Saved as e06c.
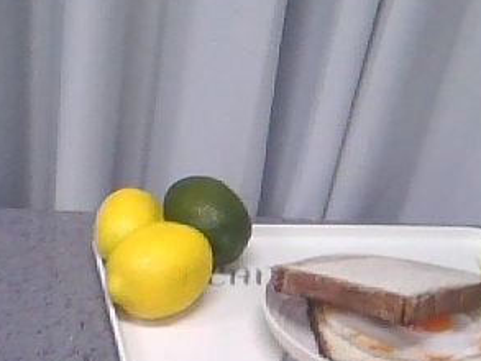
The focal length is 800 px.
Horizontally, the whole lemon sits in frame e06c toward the left.
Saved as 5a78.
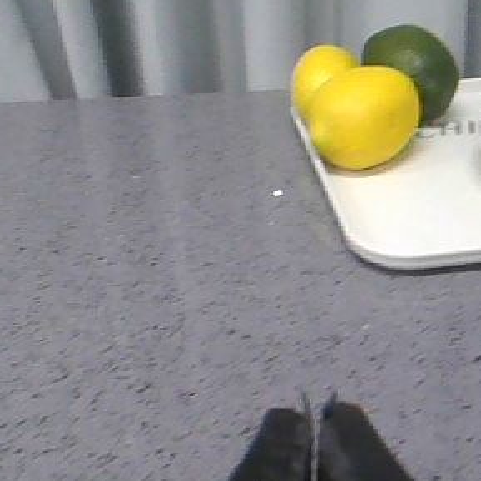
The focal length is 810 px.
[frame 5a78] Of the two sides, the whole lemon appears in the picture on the right.
